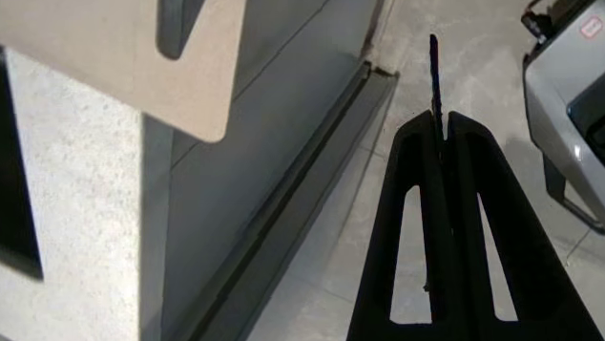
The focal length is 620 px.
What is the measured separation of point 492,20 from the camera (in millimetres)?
1088

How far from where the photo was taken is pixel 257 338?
3.003 ft

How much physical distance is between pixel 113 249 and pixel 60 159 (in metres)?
0.089

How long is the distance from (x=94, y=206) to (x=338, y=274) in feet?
4.393

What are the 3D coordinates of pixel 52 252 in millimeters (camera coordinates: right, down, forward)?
(-206, 68, 555)

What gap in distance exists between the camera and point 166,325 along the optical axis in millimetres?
689

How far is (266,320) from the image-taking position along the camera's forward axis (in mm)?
932

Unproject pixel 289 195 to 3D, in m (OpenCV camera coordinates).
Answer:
(-0.016, 0.038, 0.981)

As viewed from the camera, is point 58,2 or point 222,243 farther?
point 222,243

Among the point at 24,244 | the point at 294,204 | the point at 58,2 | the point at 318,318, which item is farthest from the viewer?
the point at 318,318

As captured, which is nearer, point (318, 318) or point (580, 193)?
point (580, 193)

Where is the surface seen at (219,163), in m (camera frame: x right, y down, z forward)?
(-0.074, -0.007, 0.599)

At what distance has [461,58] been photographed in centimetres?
116.7

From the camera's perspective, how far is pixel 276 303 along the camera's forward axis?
95.1cm

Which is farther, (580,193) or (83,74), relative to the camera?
(580,193)

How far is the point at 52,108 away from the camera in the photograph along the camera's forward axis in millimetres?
418

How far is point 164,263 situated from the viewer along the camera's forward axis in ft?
1.874

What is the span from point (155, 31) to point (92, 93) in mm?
83

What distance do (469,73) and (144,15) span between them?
95.1 centimetres

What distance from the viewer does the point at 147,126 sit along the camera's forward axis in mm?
399

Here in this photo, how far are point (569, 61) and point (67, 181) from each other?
0.684 m

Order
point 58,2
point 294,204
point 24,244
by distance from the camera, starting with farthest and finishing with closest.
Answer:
point 294,204 > point 24,244 > point 58,2

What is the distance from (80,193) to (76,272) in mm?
119
